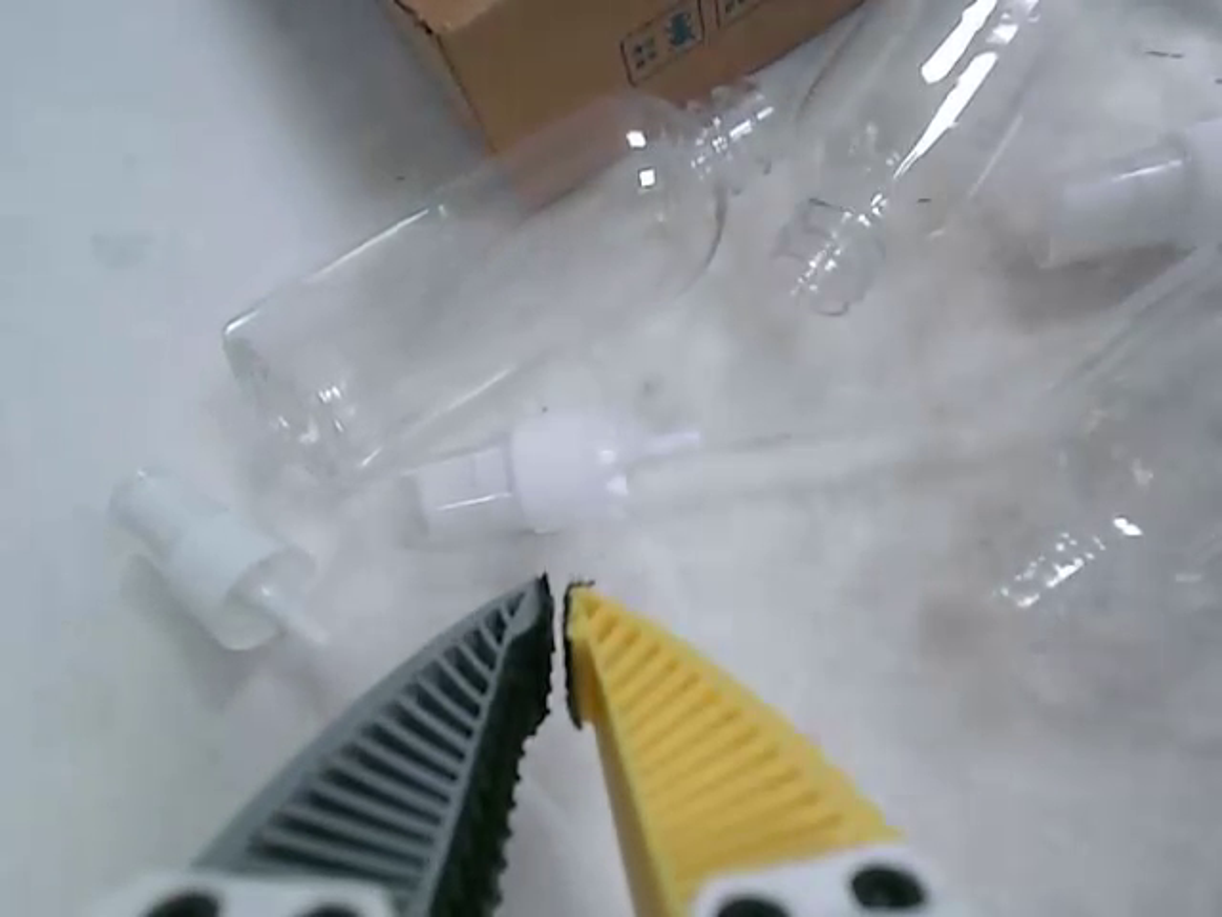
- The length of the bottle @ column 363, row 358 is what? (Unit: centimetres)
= 14.6
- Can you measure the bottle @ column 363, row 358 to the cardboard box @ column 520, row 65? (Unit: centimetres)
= 7.8
